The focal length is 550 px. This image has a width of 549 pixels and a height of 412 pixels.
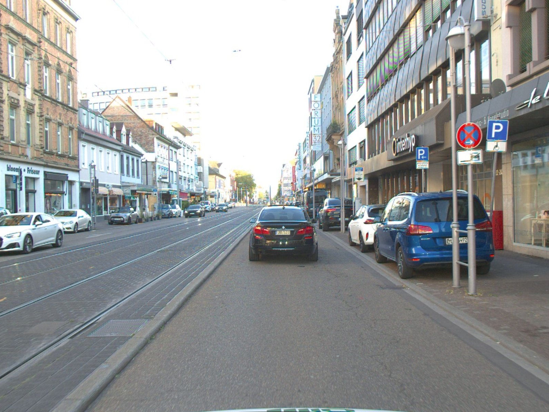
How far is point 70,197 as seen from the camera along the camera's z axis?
4570cm

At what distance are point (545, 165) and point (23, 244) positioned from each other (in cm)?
1662

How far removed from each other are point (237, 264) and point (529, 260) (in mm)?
7155

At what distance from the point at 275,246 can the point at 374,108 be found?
24.8 m

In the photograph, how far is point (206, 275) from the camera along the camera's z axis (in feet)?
37.1

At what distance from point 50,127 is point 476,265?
119 feet

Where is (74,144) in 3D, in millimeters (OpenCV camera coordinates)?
(-16292, -4755, 45414)

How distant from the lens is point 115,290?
979 cm

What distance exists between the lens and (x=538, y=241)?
51.3 ft

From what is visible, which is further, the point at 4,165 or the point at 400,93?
the point at 4,165

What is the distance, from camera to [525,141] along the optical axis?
15.7m

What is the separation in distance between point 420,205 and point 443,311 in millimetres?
3347

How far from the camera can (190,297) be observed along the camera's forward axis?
9065 mm

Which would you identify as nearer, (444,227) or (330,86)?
(444,227)

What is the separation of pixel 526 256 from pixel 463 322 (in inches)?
300

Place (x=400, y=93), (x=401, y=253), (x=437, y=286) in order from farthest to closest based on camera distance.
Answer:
(x=400, y=93)
(x=401, y=253)
(x=437, y=286)

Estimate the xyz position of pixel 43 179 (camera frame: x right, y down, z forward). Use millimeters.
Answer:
(-16046, -1772, 38727)

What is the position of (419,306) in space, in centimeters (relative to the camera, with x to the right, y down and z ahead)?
(227, 149, 863)

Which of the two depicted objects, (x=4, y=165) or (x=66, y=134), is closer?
(x=4, y=165)

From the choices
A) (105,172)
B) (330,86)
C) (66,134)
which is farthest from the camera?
(330,86)

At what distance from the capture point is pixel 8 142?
33.8 m

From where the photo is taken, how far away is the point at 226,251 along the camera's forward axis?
17.1 metres

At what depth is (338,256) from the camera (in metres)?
16.2
